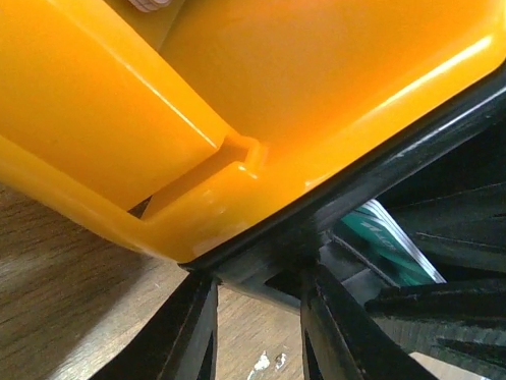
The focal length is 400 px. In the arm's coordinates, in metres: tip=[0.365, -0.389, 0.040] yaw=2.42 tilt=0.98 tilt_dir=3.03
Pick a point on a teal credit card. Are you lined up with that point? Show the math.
Teal credit card: pixel (371, 221)
Going straight down, the gripper lands at: (258, 292)
Error right in the picture: about 0.012 m
Error up in the picture: about 0.017 m
Picture right, in the arm's axes = (cos(yaw), sin(yaw)) = (cos(2.42), sin(2.42)) = (-0.751, 0.661)
Picture up, in the arm's axes = (-sin(yaw), cos(yaw)) = (-0.661, -0.751)
Move = error right * picture right + error up * picture up = 0.012 * (-0.751, 0.661) + 0.017 * (-0.661, -0.751) = (-0.020, -0.005) m
Goal = tip + move = (0.365, -0.389) + (-0.020, -0.005) = (0.345, -0.394) m
Distance to move = sqrt((-0.020)^2 + (-0.005)^2) = 0.021 m
Lined up (within 0.02 m)? 0.021 >= 0.02, so no
